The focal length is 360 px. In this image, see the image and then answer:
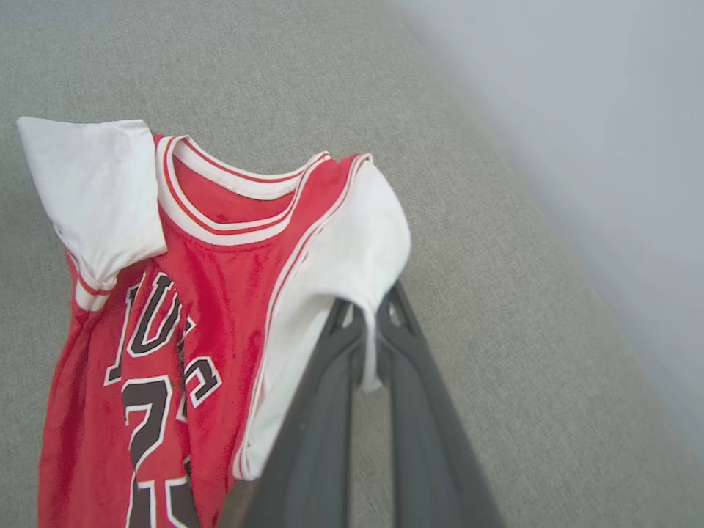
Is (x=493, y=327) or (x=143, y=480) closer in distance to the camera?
(x=143, y=480)

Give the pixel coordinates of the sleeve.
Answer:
(347,257)

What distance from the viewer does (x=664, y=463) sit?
0.28 m

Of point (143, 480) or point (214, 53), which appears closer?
point (143, 480)

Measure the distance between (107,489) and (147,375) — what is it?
70mm

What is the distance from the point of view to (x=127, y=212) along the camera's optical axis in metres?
0.25

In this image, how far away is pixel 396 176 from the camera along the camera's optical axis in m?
0.34

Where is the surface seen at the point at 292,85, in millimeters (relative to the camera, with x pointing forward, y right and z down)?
(360, -60, -181)

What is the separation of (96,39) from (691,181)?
0.64 metres

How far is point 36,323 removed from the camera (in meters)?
0.25

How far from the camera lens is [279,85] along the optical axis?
0.36m

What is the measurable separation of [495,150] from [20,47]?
19.67 inches

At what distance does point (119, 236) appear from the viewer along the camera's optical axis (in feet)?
0.80

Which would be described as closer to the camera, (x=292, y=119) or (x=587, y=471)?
(x=587, y=471)

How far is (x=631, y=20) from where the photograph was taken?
1.162ft

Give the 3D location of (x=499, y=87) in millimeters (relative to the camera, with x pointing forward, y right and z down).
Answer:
(537, 229, -274)

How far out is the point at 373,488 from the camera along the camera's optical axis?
22.8 cm

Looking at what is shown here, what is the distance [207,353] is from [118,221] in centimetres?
11.3
